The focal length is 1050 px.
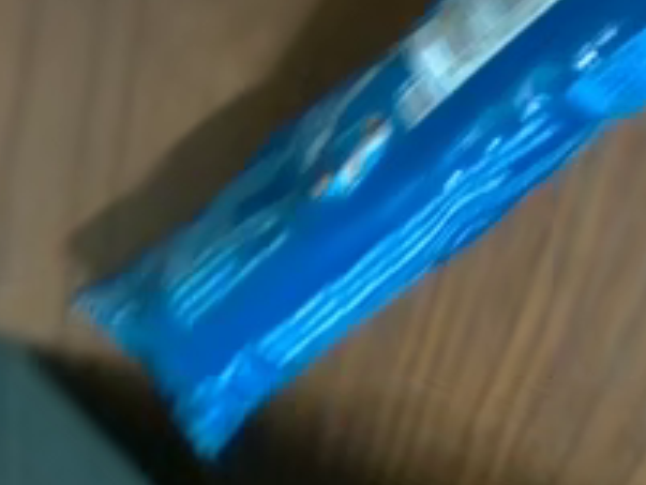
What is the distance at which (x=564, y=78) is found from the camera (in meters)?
0.176

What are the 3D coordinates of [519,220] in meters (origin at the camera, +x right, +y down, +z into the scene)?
(0.044, -0.005, 0.233)

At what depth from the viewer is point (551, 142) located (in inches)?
7.37

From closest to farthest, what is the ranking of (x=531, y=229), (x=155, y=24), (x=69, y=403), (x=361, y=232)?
(x=361, y=232) → (x=531, y=229) → (x=155, y=24) → (x=69, y=403)

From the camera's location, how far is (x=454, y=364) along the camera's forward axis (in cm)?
25.2

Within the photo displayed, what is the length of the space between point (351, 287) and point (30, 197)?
0.117 metres

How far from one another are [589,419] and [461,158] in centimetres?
8.6

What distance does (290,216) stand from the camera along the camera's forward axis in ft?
0.695

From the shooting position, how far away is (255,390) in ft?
0.793

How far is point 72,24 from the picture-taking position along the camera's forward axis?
0.266m

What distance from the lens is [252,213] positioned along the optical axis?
0.221m

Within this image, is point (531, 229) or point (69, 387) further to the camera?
point (69, 387)

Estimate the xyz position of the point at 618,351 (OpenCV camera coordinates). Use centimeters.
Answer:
(6.7, 2.5, 23.3)

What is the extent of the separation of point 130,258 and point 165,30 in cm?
6.4

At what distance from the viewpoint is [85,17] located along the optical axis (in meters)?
0.263

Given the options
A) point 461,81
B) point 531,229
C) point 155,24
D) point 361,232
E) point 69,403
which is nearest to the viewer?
point 461,81

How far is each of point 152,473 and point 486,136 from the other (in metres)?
0.169

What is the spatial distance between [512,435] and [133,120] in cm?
12.3

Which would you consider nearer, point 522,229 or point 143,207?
point 522,229

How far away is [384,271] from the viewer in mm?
210

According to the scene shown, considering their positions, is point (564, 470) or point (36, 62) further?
point (36, 62)

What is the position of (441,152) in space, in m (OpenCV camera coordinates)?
(0.022, -0.016, 0.190)
